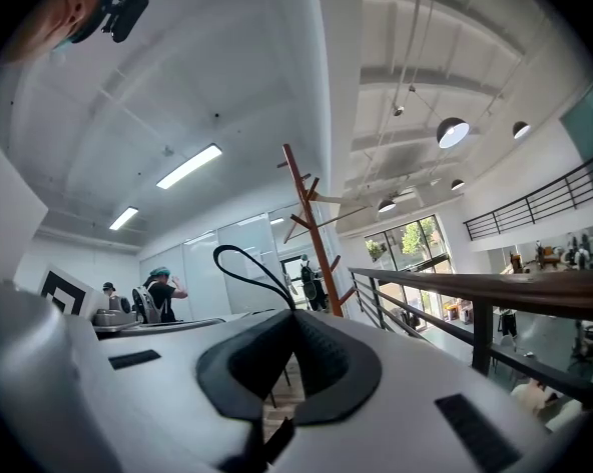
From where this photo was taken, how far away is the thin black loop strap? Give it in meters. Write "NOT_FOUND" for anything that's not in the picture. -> 2.64 meters
